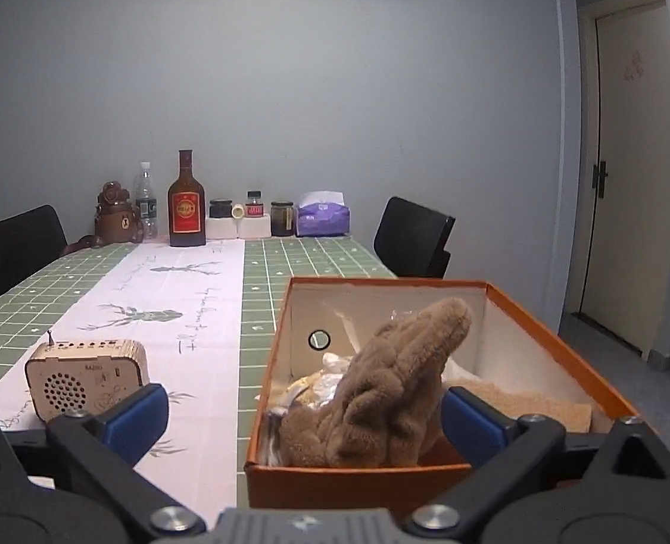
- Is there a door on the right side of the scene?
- Yes, a pale door with a dark handle is on the right.
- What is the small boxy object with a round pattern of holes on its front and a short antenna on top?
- It is a small radio or speaker.
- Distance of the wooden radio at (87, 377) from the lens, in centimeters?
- Looks like 34.6 centimeters.
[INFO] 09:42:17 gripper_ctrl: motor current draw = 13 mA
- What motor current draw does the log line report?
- 13 mA
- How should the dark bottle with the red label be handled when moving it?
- Grip it firmly around the body and keep it upright, since it may be breakable.
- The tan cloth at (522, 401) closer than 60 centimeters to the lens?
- yes
